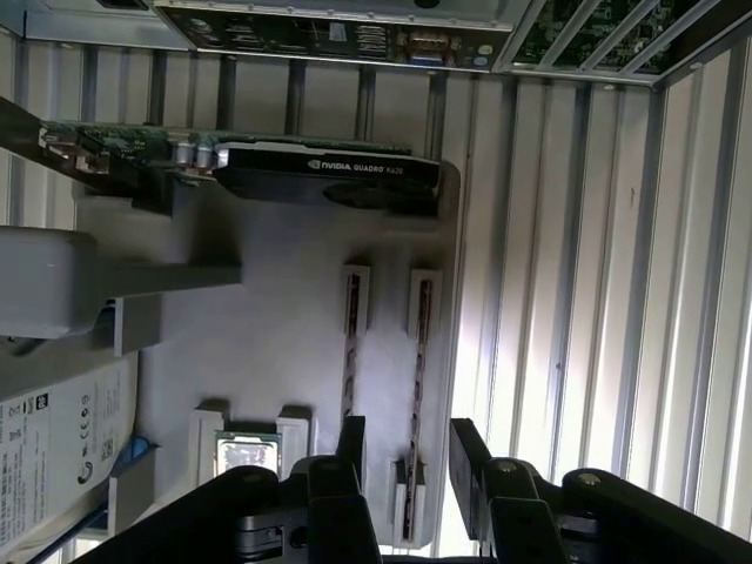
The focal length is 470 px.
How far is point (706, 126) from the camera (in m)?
0.249
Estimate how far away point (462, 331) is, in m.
0.258
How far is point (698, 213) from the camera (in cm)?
25.2
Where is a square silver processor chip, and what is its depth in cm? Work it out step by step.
Pixel: (239, 449)
Edges: (216, 453), (279, 453)
Apparent size = 279 − 216 = 63 px
Real size ≈ 3.4 cm
Depth = focal length × real size / apparent size = 470 × 3.4 / 63 = 25.4 cm
